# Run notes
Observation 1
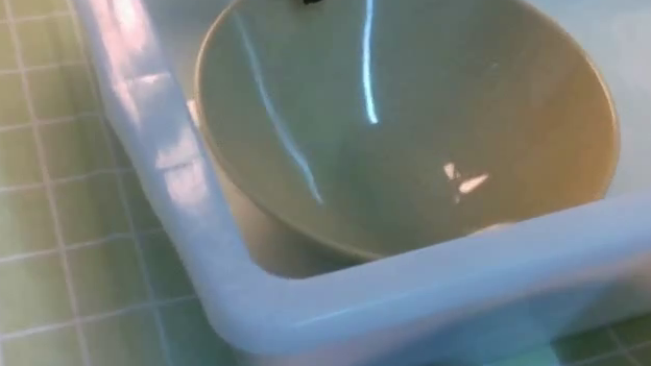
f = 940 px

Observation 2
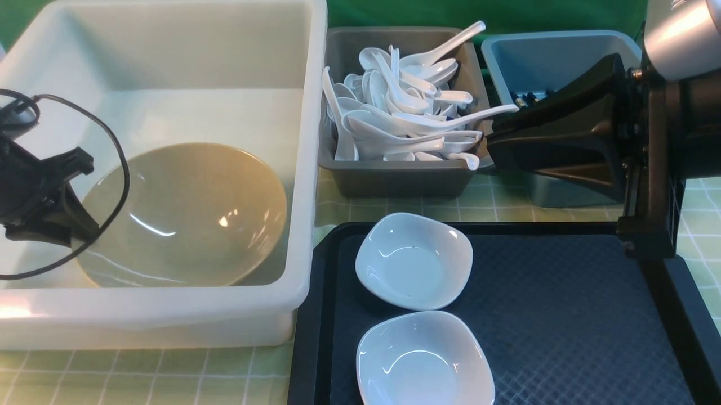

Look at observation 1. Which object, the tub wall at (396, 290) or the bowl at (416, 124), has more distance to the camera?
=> The bowl.
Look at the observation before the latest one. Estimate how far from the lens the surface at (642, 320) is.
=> 519 millimetres.
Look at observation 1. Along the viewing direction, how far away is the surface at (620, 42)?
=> 681 millimetres.
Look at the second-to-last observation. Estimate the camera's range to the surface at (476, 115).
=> 562 millimetres.
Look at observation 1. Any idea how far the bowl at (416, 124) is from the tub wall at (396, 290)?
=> 232 millimetres.
